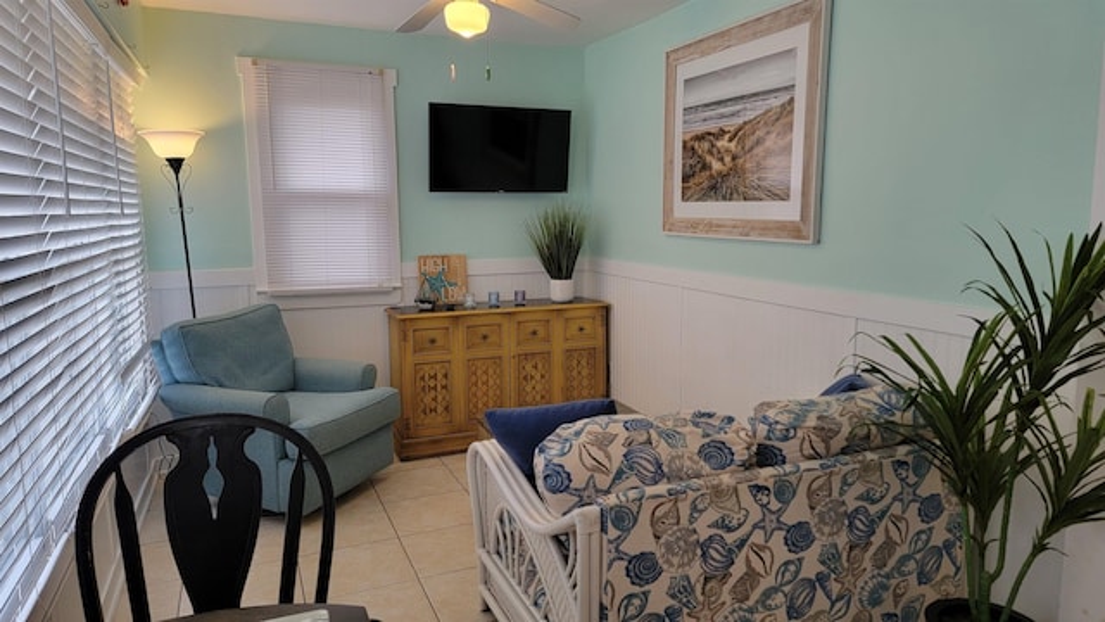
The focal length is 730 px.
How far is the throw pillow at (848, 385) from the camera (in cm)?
253.7
